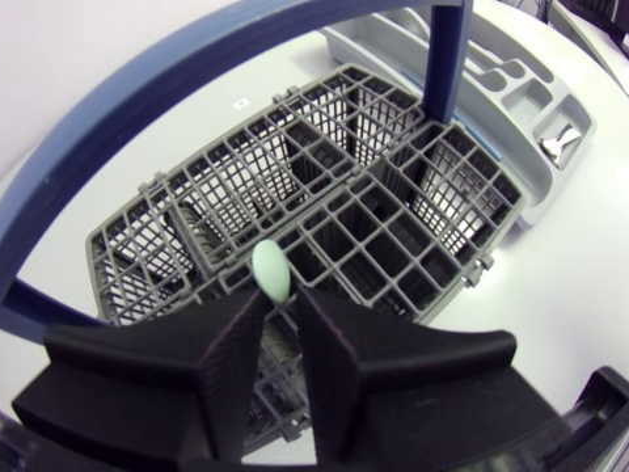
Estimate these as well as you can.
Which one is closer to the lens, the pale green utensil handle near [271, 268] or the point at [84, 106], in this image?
point at [84, 106]
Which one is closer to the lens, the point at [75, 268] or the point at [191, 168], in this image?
point at [191, 168]
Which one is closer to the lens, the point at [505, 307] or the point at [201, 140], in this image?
point at [505, 307]
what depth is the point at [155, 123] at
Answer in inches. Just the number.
13.5
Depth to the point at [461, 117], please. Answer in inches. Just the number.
12.0
